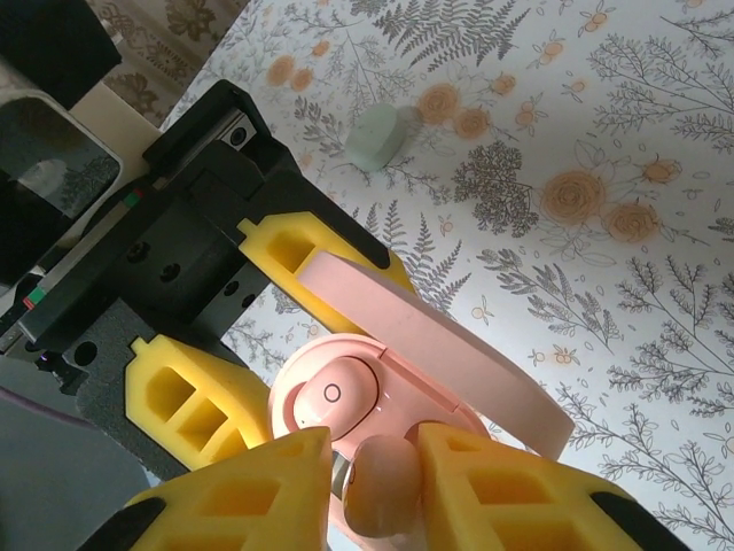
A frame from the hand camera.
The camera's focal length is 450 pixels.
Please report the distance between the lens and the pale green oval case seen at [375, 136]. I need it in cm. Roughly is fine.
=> I'd estimate 38 cm.
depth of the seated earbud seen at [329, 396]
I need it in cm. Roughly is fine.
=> It's roughly 10 cm from the lens.
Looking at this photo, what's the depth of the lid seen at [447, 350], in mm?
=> The depth is 82 mm.
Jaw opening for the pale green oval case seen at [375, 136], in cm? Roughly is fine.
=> Roughly 6 cm.
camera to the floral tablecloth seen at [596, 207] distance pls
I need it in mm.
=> Roughly 303 mm from the viewpoint.
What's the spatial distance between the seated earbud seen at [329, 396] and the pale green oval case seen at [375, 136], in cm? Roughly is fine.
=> The distance is about 32 cm.
